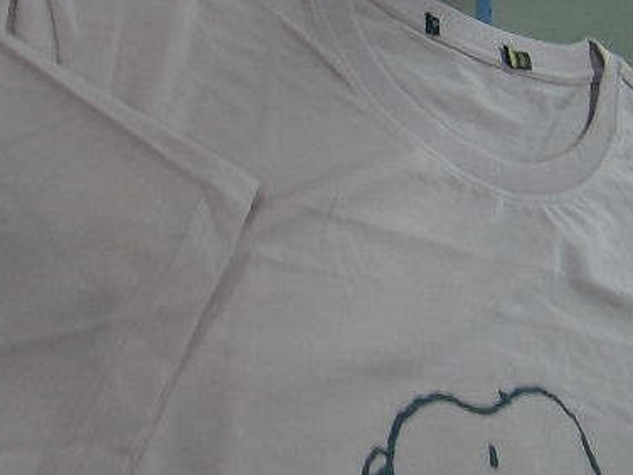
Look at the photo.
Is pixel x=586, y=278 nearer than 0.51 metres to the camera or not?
yes

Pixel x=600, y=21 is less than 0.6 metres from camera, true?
yes

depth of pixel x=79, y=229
0.255 metres

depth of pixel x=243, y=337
0.275 metres

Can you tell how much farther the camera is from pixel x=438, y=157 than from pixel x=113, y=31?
0.067 metres

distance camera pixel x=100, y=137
0.269 metres

